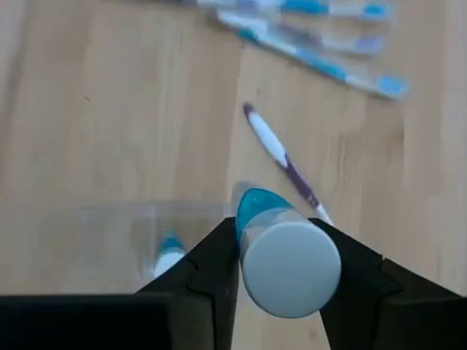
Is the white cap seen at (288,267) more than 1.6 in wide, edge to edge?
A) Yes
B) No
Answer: B
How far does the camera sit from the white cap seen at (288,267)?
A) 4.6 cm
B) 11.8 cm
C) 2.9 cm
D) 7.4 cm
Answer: D
